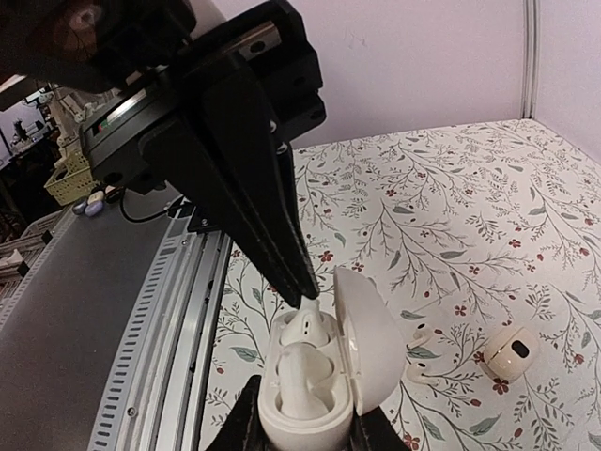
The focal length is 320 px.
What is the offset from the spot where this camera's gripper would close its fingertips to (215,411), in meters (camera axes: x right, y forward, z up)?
(-0.083, 0.167, -0.125)

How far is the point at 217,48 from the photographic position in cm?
10.2

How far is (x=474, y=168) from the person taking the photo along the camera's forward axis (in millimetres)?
498

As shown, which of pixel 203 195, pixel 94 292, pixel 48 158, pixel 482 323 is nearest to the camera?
pixel 203 195

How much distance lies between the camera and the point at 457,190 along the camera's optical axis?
46.0 cm

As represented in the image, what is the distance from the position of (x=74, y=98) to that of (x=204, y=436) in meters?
1.28

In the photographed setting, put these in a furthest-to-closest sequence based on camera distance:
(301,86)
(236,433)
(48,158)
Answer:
(48,158) > (301,86) > (236,433)

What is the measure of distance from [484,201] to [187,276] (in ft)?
1.45

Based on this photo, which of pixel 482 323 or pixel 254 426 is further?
pixel 482 323

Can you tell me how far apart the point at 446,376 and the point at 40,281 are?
69.0 cm

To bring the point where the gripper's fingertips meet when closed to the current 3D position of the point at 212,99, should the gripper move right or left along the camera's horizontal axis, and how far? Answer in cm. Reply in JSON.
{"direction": "left", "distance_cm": 3.0}

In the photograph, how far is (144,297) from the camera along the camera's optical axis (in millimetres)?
402

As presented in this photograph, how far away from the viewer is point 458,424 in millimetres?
207

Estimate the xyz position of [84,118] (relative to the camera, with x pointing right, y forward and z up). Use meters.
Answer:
(-0.856, 1.018, 0.412)

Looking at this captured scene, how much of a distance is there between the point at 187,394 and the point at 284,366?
0.27 meters

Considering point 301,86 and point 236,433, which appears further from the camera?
point 301,86

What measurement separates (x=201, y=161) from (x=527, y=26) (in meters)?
0.86

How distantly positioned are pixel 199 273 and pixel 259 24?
37.3cm

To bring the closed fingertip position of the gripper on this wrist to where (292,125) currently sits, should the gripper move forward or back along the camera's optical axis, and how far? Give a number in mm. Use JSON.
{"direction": "forward", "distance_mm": 53}

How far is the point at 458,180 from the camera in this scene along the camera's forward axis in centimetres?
48.1

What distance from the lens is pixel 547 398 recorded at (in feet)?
0.64

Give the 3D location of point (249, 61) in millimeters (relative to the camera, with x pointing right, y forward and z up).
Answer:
(-21, 113, 63)

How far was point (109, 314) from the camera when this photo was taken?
1.265 ft

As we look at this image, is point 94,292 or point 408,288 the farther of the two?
point 94,292

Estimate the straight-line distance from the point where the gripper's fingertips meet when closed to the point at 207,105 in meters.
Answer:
0.10

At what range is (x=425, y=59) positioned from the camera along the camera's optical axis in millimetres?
624

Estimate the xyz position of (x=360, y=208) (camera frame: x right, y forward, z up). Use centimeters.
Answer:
(8.7, 47.2, 2.3)
